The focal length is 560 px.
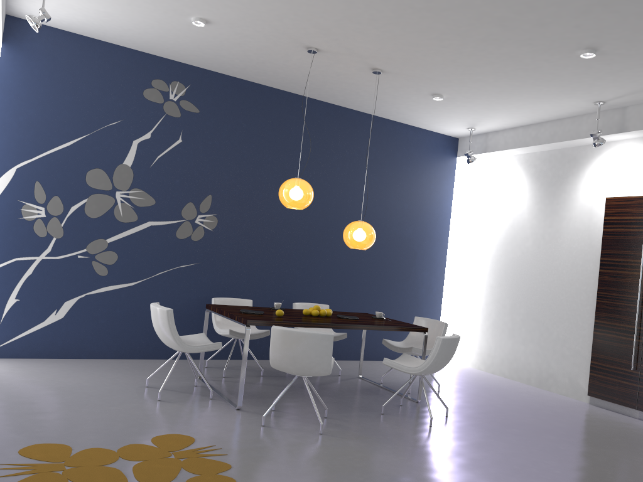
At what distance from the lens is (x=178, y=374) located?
19.2 feet

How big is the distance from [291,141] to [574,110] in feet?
11.6

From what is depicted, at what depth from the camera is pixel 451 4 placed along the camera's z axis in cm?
442

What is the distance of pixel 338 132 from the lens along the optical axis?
7.65 meters

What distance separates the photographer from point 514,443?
4726 mm

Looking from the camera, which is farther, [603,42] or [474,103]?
[474,103]

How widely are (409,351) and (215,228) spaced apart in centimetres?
274

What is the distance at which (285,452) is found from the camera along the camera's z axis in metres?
3.90

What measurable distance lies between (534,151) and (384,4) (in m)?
4.14

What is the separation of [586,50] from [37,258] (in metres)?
5.75

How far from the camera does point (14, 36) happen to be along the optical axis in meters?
5.70

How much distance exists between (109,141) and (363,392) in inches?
155

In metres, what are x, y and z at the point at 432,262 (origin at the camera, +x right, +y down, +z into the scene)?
(1.71, 0.32, 8.55)

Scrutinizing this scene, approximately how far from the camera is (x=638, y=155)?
652cm

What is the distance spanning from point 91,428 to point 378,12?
13.0ft

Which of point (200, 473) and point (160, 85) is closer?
point (200, 473)

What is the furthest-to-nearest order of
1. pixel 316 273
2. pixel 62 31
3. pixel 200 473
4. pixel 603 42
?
pixel 316 273, pixel 62 31, pixel 603 42, pixel 200 473

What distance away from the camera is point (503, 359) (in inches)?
311

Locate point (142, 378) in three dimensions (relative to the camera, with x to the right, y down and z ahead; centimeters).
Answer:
(-178, 137, 556)

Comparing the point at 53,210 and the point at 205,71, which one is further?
the point at 205,71

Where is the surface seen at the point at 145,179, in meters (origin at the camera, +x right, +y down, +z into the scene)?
(-2.02, -0.71, 6.39)

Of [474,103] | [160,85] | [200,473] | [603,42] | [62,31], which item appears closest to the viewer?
[200,473]

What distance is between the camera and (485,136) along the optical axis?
8.26 metres
